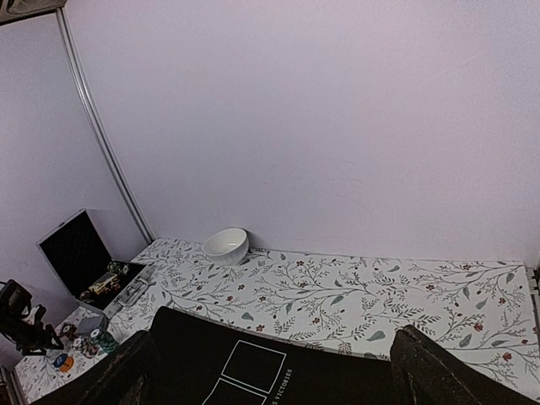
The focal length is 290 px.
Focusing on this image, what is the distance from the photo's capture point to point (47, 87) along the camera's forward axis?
0.682m

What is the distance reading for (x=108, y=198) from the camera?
2.951 ft

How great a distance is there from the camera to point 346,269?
0.584m

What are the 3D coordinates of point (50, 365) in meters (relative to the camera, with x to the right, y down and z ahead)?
(-0.573, 0.427, 0.505)

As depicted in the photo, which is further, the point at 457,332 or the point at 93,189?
the point at 93,189

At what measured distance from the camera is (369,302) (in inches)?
19.04

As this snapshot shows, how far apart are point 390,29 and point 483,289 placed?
46.4 cm

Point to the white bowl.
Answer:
(225,245)

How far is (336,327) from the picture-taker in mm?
459

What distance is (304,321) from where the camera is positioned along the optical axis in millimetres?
493

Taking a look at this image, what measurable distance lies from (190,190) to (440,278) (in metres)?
0.650

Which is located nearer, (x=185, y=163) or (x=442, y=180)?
(x=442, y=180)

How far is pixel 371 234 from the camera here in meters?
0.563

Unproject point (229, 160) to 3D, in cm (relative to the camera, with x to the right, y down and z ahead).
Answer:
(-9.5, -9.1, 65.0)

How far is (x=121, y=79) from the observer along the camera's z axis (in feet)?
2.287

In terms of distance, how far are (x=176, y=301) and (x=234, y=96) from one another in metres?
0.491

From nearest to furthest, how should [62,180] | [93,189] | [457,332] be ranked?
[457,332], [62,180], [93,189]

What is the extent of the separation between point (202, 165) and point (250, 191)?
146 millimetres
